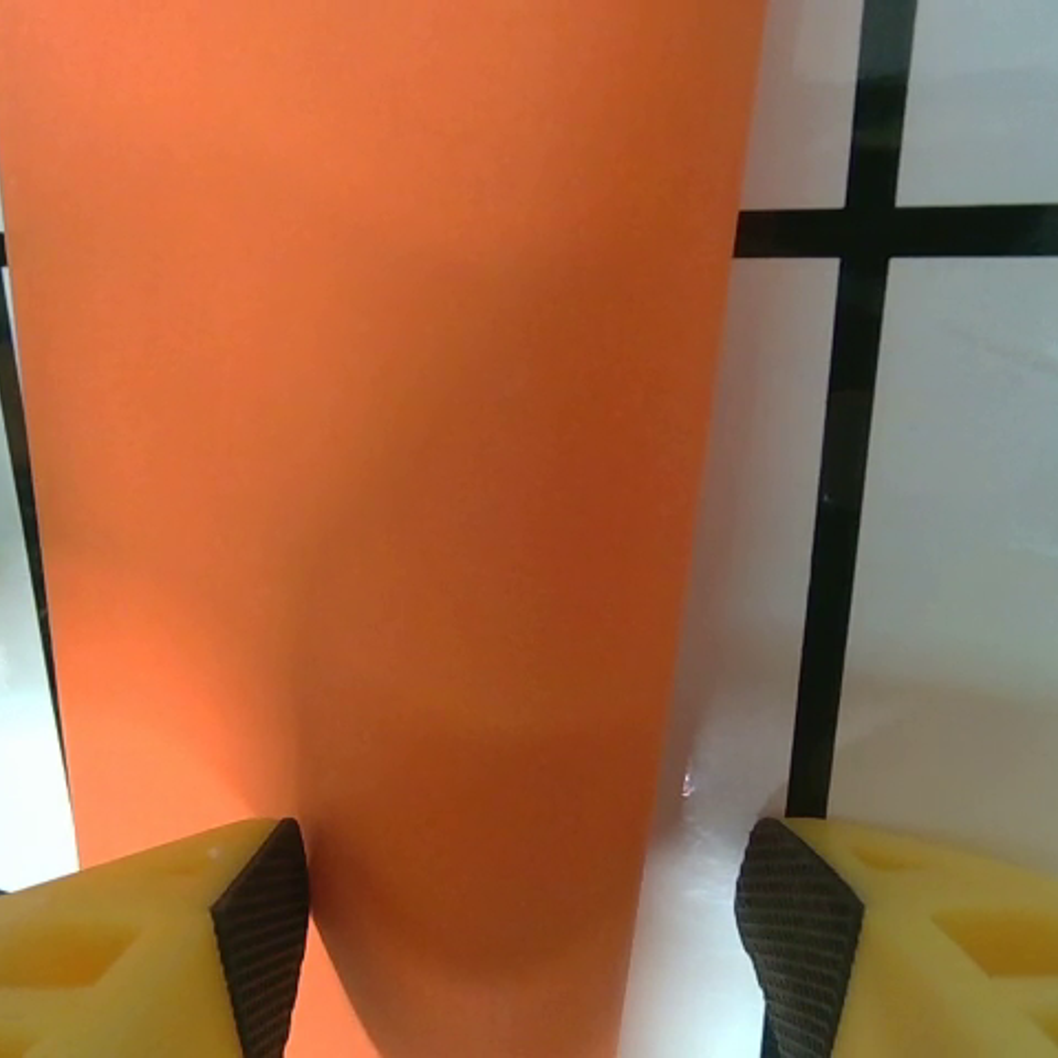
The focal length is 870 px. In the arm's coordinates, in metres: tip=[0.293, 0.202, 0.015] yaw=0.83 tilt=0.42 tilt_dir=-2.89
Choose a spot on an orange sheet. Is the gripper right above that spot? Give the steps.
Orange sheet: at (371, 270)
Spot straight below the gripper: (540, 849)
Error right in the image ≈ -0.015 m
Error up in the image ≈ 0.061 m
Image right, in the arm's axes = (cos(yaw), sin(yaw)) = (cos(0.83), sin(0.83)) = (0.675, 0.738)
Image up, in the arm's axes = (-sin(yaw), cos(yaw)) = (-0.738, 0.675)
Move = error right × image right + error up × image up = -0.015 × (0.675, 0.738) + 0.061 × (-0.738, 0.675) = (-0.055, 0.030) m
New position = tip + move = (0.293, 0.202) + (-0.055, 0.030) = (0.238, 0.232) m
Distance to move = √((-0.055)² + 0.030²) = 0.063 m
Lined up (within 0.02 m)? 0.063 ≥ 0.02, so no
